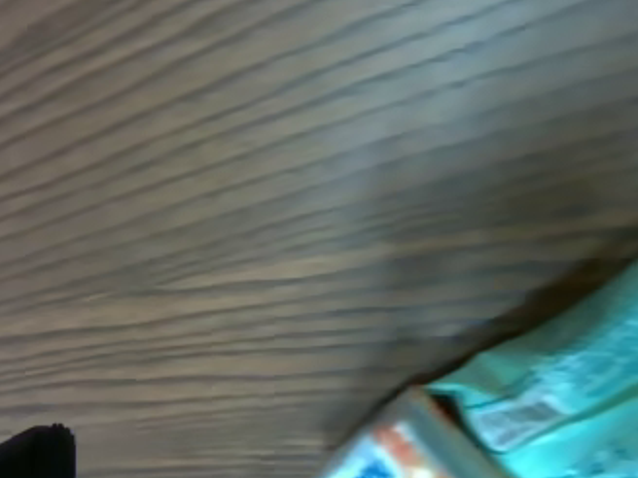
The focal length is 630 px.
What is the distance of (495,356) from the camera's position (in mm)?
194

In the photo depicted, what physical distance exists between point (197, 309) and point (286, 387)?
1.71 inches

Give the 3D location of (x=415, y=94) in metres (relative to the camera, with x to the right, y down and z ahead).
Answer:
(0.030, -0.045, 0.195)

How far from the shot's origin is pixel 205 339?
0.785 feet

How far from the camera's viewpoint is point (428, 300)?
0.687 ft

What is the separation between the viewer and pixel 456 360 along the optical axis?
0.211 metres

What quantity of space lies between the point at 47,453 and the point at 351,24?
5.89 inches

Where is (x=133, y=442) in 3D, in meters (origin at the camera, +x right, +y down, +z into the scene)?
(-0.073, 0.081, 0.261)

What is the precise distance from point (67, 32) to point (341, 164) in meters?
0.107

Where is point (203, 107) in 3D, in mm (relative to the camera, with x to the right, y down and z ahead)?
(-38, -44, 217)

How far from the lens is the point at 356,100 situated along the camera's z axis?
0.201m

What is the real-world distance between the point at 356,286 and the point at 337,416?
5.1 cm

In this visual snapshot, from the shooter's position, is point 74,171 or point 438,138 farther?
point 74,171

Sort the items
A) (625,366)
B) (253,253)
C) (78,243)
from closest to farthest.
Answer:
(625,366) < (253,253) < (78,243)

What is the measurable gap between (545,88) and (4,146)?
7.65 inches

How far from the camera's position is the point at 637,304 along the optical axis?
0.550 feet

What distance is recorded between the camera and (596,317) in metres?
0.176

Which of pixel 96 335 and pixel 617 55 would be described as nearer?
pixel 617 55

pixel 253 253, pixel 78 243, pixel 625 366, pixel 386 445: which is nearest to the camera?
pixel 625 366

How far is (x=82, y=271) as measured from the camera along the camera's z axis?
9.78 inches

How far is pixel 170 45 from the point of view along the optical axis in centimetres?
21.6

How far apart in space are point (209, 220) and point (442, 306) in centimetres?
8.7
